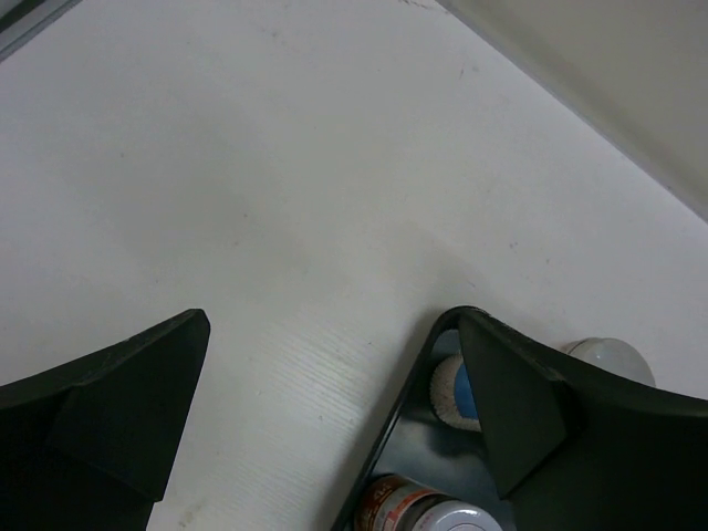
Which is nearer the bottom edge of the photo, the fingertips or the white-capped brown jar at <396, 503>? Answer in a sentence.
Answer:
The white-capped brown jar at <396, 503> is nearer the bottom of the photo than the fingertips.
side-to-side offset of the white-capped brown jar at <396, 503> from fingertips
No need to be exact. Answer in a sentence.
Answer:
The off-center distance of the white-capped brown jar at <396, 503> from the gripper centerline is 4 centimeters right.
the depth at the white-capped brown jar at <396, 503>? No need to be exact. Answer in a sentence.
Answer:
Relative to the camera, the white-capped brown jar at <396, 503> sits at a depth of 27 centimeters.
